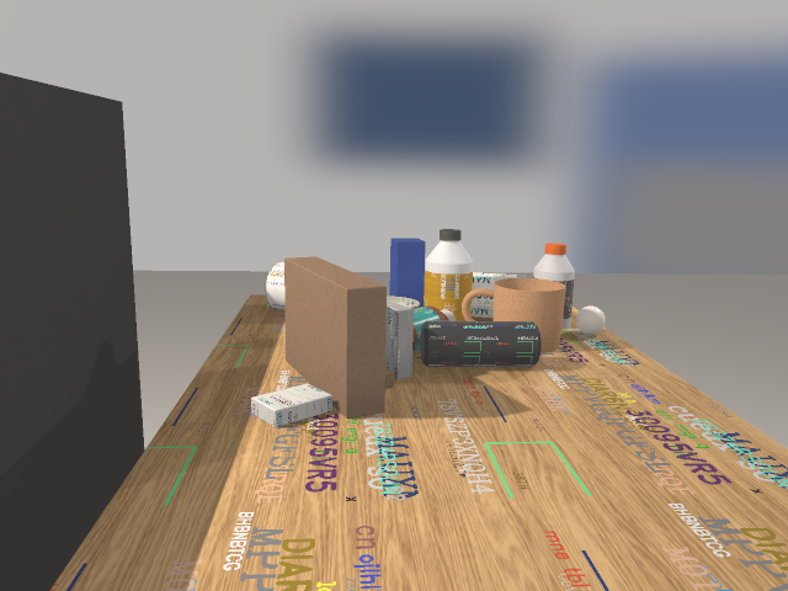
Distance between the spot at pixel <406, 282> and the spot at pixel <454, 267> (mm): 140
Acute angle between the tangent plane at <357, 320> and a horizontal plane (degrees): 90
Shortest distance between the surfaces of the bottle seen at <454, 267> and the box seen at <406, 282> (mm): 62
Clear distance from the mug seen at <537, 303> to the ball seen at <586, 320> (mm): 53
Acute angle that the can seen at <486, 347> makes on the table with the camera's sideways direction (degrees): 3
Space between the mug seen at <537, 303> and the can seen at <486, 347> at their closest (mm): 21
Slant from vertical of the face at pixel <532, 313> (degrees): 2
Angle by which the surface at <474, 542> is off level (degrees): 0
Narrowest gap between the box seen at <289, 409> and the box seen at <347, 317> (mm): 5
